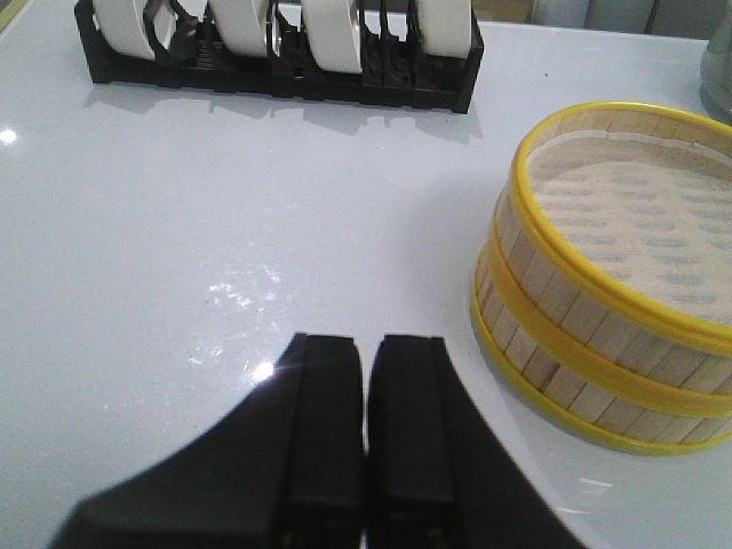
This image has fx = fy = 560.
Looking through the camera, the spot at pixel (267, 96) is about 0.610 meters away.
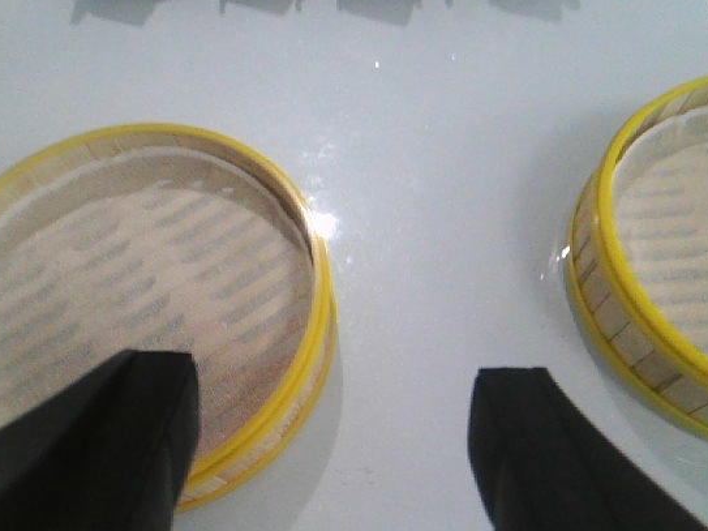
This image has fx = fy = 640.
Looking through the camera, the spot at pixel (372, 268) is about 0.413 meters away.
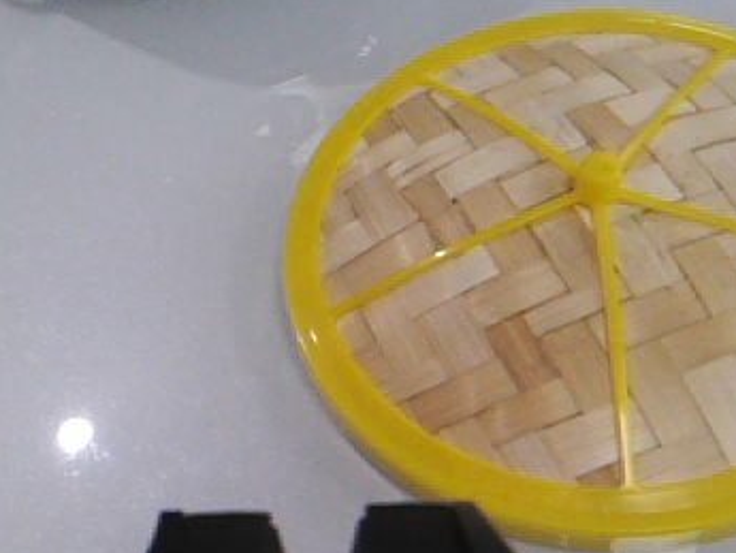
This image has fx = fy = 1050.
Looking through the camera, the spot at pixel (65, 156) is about 0.447 meters away.
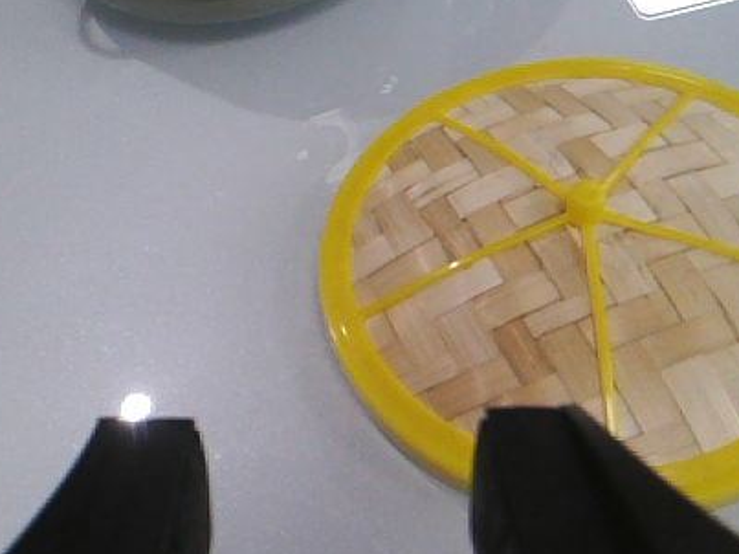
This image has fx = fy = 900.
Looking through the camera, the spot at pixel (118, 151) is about 0.469 meters away.
